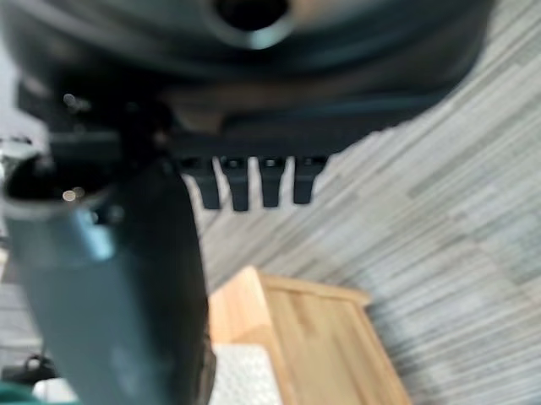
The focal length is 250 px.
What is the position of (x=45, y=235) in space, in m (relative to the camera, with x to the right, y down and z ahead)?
(-0.052, 0.006, 0.059)

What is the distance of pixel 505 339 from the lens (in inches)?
19.83

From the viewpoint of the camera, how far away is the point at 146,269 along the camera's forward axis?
2.83 inches

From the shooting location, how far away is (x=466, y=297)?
566 millimetres

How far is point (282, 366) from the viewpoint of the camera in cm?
35.3

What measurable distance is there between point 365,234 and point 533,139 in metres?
0.424

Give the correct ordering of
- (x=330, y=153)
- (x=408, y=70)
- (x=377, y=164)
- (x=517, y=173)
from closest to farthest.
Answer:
(x=408, y=70) < (x=330, y=153) < (x=517, y=173) < (x=377, y=164)

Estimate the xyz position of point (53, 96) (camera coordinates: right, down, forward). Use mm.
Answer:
(-48, -26, 57)

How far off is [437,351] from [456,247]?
24.1cm

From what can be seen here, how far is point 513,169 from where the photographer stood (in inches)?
22.03

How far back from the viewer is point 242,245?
3.847 feet

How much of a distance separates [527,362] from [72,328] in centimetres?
72.2

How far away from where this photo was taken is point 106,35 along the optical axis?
0.147 ft

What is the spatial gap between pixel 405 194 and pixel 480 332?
1.167 feet

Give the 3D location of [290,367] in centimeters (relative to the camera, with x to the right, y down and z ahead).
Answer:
(2.9, 21.9, 35.8)

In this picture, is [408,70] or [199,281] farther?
[199,281]

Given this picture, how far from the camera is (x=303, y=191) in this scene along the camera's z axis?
121 mm

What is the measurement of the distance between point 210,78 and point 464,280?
714mm

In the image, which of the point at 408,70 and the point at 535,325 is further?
the point at 535,325

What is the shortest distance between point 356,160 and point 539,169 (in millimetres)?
433

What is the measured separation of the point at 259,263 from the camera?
1.059m

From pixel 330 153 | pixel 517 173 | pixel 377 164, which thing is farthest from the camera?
pixel 377 164

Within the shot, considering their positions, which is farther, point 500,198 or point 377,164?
point 377,164
